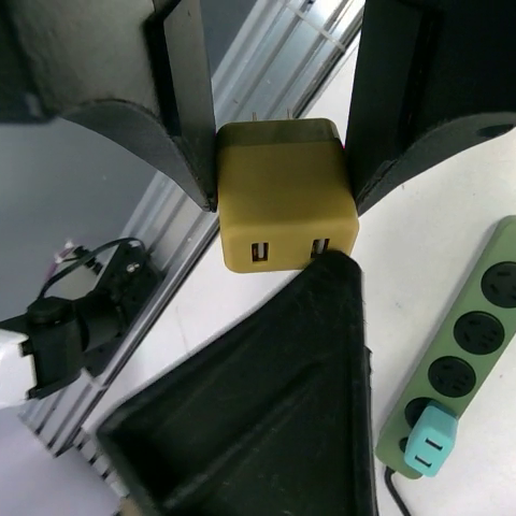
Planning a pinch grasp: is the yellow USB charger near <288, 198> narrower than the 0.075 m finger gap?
yes
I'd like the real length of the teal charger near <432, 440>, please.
~0.053 m
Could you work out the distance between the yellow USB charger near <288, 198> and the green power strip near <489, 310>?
~0.279 m
